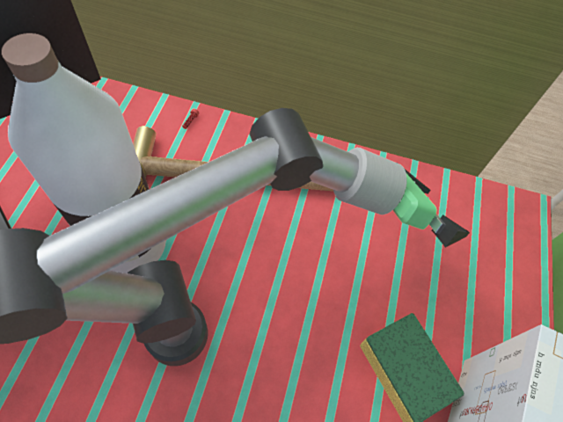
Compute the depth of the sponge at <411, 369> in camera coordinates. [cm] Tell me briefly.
Somewhere near 49.6 cm.
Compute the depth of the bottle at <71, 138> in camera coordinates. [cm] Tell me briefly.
Somewhere near 35.5 cm.
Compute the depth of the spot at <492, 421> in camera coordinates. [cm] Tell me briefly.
Somewhere near 40.7 cm.
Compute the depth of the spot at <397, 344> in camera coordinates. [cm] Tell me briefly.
Somewhere near 50.8 cm.
